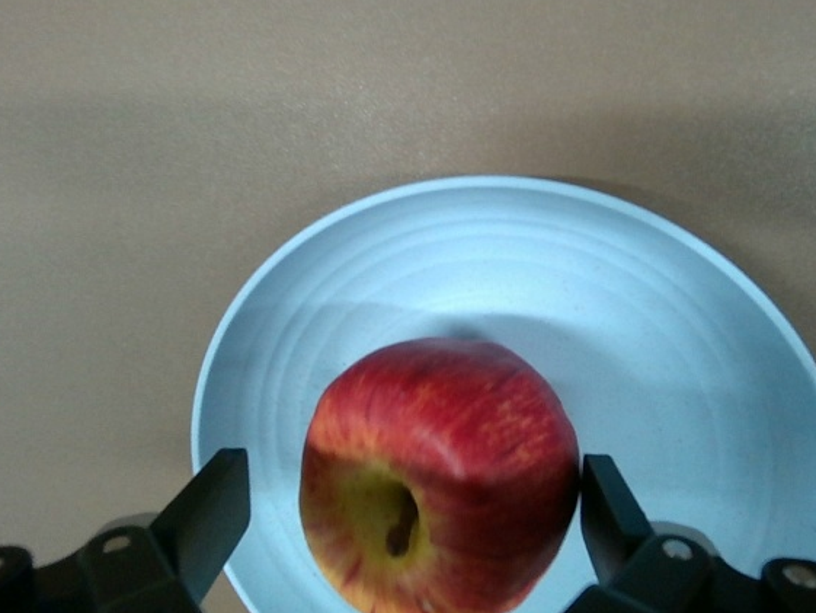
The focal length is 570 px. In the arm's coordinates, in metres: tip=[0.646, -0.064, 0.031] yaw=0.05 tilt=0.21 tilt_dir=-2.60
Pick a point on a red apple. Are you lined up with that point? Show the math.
Red apple: pixel (440, 478)
Going straight down, the gripper lands at: (415, 486)
Offset right in the picture: about 0.014 m
Offset up in the picture: about 0.021 m
Picture right, in the arm's axes = (cos(yaw), sin(yaw)) = (cos(0.05), sin(0.05)) = (0.999, 0.050)
Picture up, in the arm's axes = (-sin(yaw), cos(yaw)) = (-0.050, 0.999)
Move = offset right * picture right + offset up * picture up = 0.014 * (0.999, 0.050) + 0.021 * (-0.050, 0.999) = (0.013, 0.022) m
New position = tip + move = (0.646, -0.064) + (0.013, 0.022) = (0.659, -0.042) m
Distance to move = sqrt(0.013^2 + 0.022^2) = 0.026 m
Lined up (within 0.02 m)? 0.026 >= 0.02, so no
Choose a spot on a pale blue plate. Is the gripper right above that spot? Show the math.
Pale blue plate: pixel (665, 309)
Going straight down, the gripper lands at: (415, 486)
Offset right in the picture: about 0.071 m
Offset up in the picture: about 0.051 m
Picture right, in the arm's axes = (cos(yaw), sin(yaw)) = (cos(0.05), sin(0.05)) = (0.999, 0.050)
Picture up, in the arm's axes = (-sin(yaw), cos(yaw)) = (-0.050, 0.999)
Move = offset right * picture right + offset up * picture up = 0.071 * (0.999, 0.050) + 0.051 * (-0.050, 0.999) = (0.068, 0.054) m
New position = tip + move = (0.646, -0.064) + (0.068, 0.054) = (0.714, -0.010) m
Distance to move = sqrt(0.068^2 + 0.054^2) = 0.087 m
Lined up (within 0.02 m)? 0.087 >= 0.02, so no
